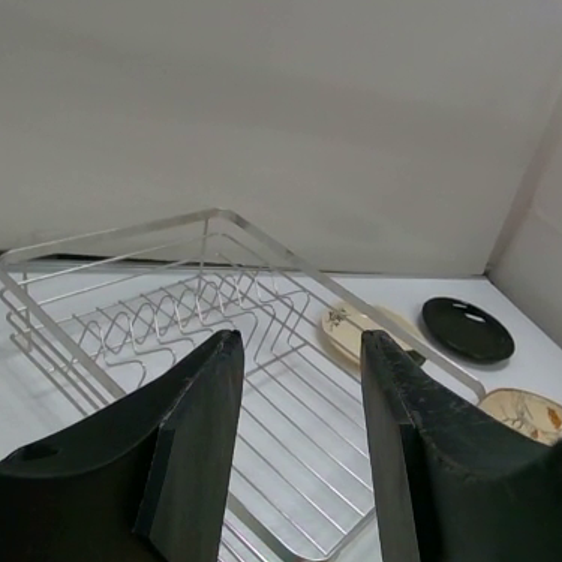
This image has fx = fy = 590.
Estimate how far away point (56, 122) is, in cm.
65.7
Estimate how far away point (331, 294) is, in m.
0.882
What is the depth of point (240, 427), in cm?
59.9
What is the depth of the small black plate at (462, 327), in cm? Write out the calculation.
Real size ≈ 15.0 cm
Opposite edges: (422, 307), (513, 353)
Size in pixels = √((513 − 422)² + (353 − 307)²) = 102 px
Depth = focal length × real size ÷ size in pixels = 590 × 15.0 ÷ 102 = 86.8 cm
